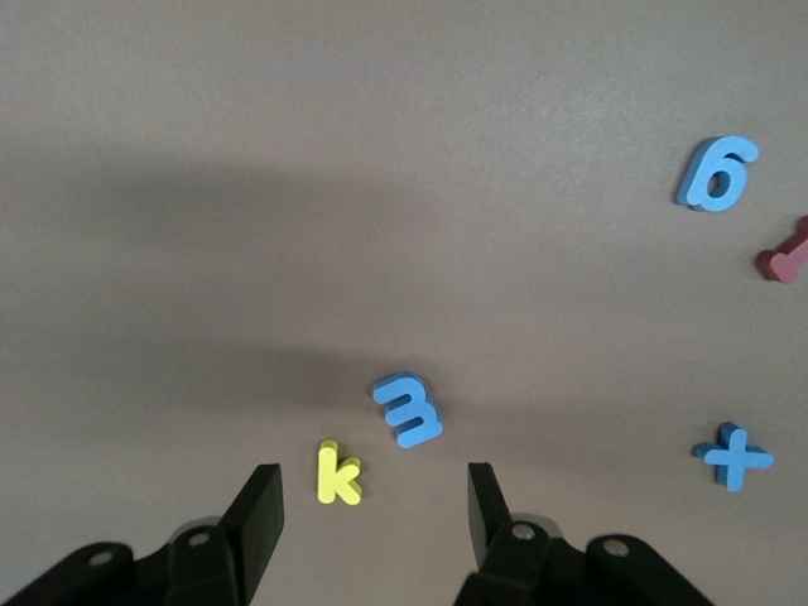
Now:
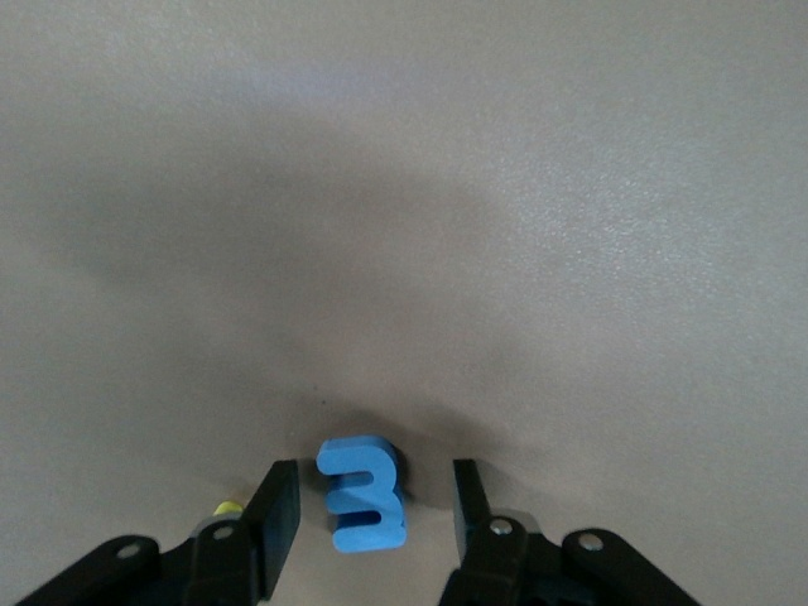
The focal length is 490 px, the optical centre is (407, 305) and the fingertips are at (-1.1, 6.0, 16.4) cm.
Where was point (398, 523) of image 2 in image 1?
[435, 420]
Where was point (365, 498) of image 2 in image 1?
[409, 411]
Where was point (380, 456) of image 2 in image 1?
[413, 383]
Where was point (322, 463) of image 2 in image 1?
[377, 397]
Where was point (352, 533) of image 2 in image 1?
[408, 434]
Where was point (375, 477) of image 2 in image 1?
[412, 397]
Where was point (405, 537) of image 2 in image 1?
[442, 427]
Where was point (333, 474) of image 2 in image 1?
[386, 402]
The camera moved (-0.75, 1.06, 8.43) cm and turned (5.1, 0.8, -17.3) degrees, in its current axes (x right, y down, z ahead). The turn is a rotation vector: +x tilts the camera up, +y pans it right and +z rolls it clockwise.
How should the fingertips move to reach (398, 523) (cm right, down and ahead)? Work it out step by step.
Same point in image 1: (435, 420)
Lens distortion: small
Corrected for the turn = (435, 420) rotated by (-5.1, -0.8, 17.3) degrees = (386, 469)
Parallax in y = 469 − 523 = -54 px
Pixels from centre = 469 − 305 = 164 px
Depth = (focal length × move down − pixels from centre × move ahead) ÷ parallax = (490 × 1.06 − 164 × 8.43) ÷ (-54) = (519.4 − 1382.52) ÷ (-54) = -863.12 ÷ (-54) = 16.0 cm
Right of the camera = (x − centre x) × depth ÷ focal length = (398 − 407) × 16.0 ÷ 490 = -0.3 cm
Down from the camera = (y − centre y) × depth ÷ focal length = (523 − 305) × 16.0 ÷ 490 = 7.1 cm
Offset = (right, down, depth) − fingertips = (-0.3, 7.1, 16.0) − (-1.1, 6.0, 16.4) = (0.8, 1.1, -0.4) cm
Between the fingers? maybe
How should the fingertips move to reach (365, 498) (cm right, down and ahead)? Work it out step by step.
Same point in image 1: (409, 411)
Lens distortion: small
Corrected for the turn = (409, 411) rotated by (-5.1, -0.8, 17.3) degrees = (363, 452)
Parallax in y = 452 − 498 = -46 px
Pixels from centre = 452 − 305 = 147 px
Depth = (focal length × move down − pixels from centre × move ahead) ÷ parallax = (490 × 1.06 − 147 × 8.43) ÷ (-46) = (519.4 − 1239.21) ÷ (-46) = -719.81 ÷ (-46) = 15.6 cm
Right of the camera = (x − centre x) × depth ÷ focal length = (365 − 407) × 15.6 ÷ 490 = -1.3 cm
Down from the camera = (y − centre y) × depth ÷ focal length = (498 − 305) × 15.6 ÷ 490 = 6.1 cm
Offset = (right, down, depth) − fingertips = (-1.3, 6.1, 15.6) − (-1.1, 6.0, 16.4) = (-0.2, 0.1, -0.8) cm
Between the fingers? yes
